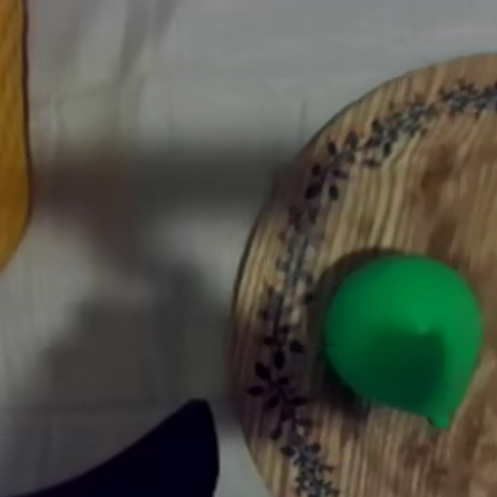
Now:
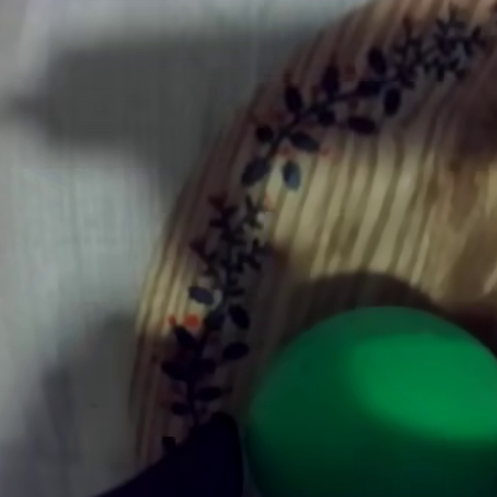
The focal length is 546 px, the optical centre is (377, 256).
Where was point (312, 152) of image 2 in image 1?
[344, 179]
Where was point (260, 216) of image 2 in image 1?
[317, 217]
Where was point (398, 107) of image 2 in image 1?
[390, 152]
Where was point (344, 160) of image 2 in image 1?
[363, 183]
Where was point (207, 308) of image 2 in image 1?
[286, 273]
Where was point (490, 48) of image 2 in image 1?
[439, 116]
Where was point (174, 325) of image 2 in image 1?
[266, 285]
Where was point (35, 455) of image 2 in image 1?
[150, 402]
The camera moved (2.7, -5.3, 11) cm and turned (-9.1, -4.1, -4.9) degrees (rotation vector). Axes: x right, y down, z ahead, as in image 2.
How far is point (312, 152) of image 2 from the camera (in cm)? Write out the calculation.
In image 1: (344, 179)
Lens distortion: small
With the camera's turn undone = (344, 179) rotated by (9.1, 4.1, 4.9) degrees = (393, 87)
Disparity in x = 393 - 312 = 81 px
Pixels from centre = 393 - 377 = 16 px
Depth = (focal length * move right - pixels from centre * move ahead) / disparity = (546 * 2.7 - 16 * 11) / 81 = (1474.2 - 176) / 81 = 1298.2 / 81 = 16.0 cm
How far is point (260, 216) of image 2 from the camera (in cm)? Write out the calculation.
In image 1: (317, 217)
Lens distortion: small
With the camera's turn undone = (317, 217) rotated by (9.1, 4.1, 4.9) degrees = (363, 125)
Disparity in x = 363 - 260 = 103 px
Pixels from centre = 363 - 377 = -14 px
Depth = (focal length * move right - pixels from centre * move ahead) / disparity = (546 * 2.7 - (-14) * 11) / 103 = (1474.2 - (-154)) / 103 = 1628.2 / 103 = 15.8 cm
